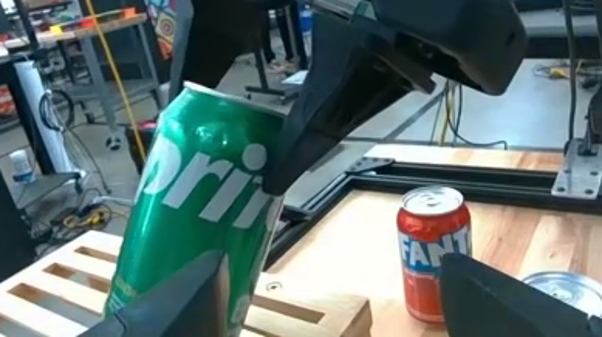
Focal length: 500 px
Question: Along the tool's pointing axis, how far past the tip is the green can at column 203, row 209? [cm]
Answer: Around 9.1 centimeters to go.

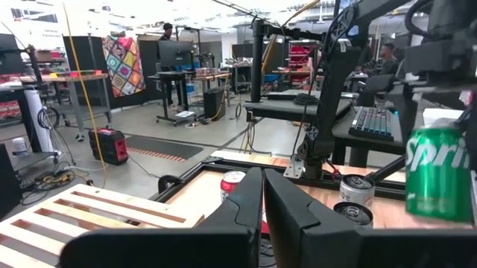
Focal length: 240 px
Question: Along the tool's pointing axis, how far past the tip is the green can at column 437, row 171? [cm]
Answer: Around 16.3 centimeters to go.

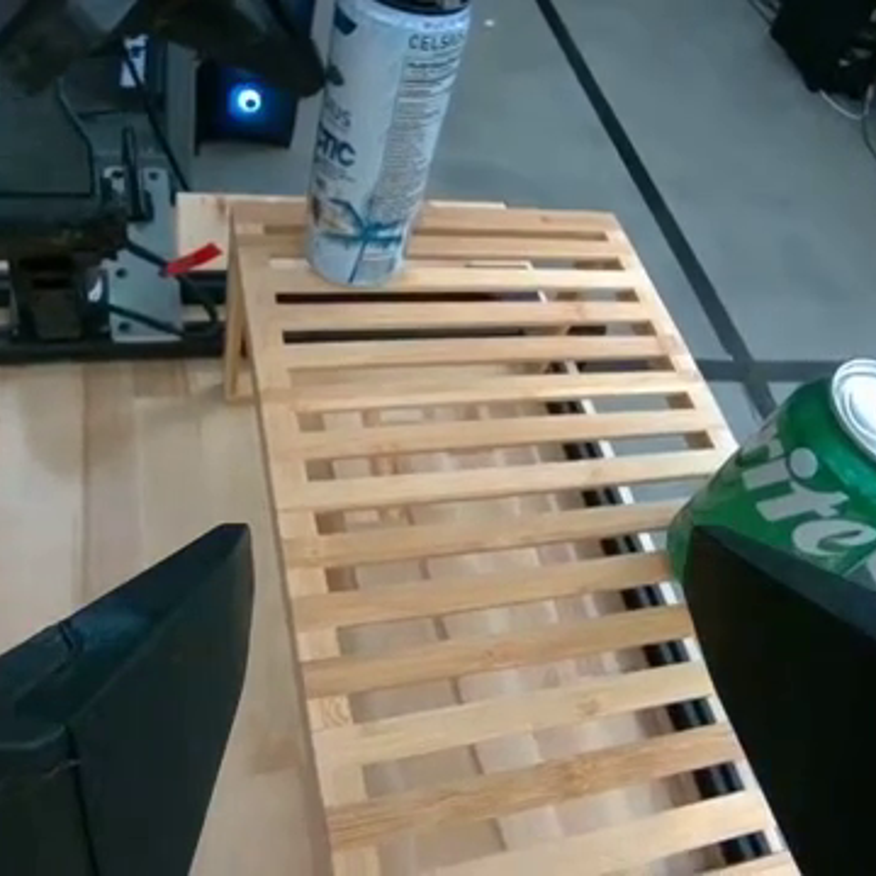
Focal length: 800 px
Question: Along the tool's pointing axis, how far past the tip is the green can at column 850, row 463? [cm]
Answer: Around 16.0 centimeters to go.

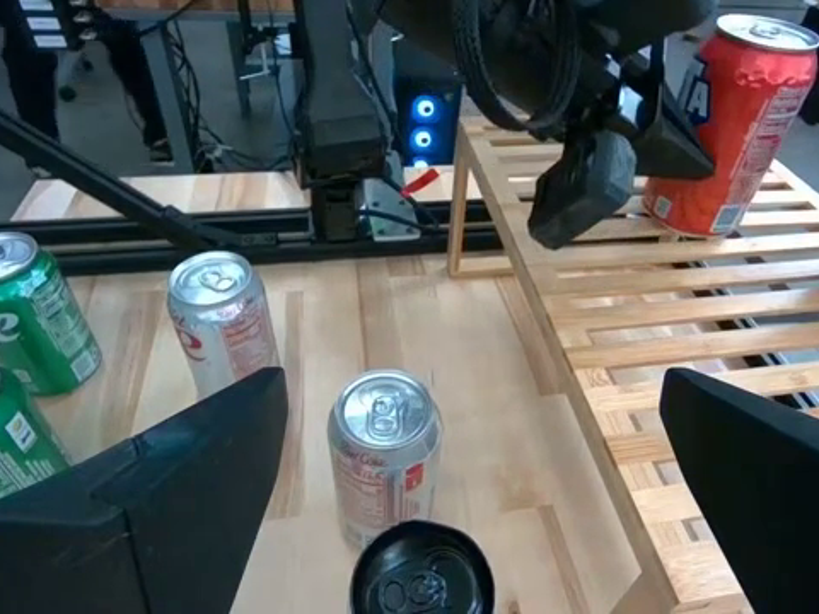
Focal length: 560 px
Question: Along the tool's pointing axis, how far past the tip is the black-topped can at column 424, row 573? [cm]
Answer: Around 6.5 centimeters to go.

